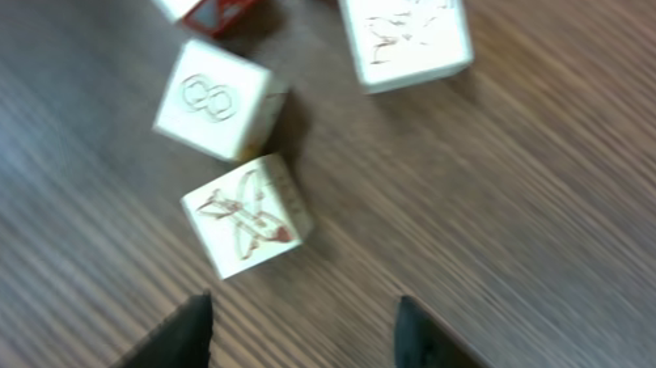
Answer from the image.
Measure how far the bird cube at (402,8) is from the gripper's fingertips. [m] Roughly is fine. Approx. 0.09 m
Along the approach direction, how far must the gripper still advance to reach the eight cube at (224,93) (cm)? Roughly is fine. Approx. 6 cm
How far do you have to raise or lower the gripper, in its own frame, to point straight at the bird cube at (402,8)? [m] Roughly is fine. 0.06 m up
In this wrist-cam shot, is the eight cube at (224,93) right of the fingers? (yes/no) No
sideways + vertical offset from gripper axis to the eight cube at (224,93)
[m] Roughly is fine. 0.02 m left, then 0.04 m up
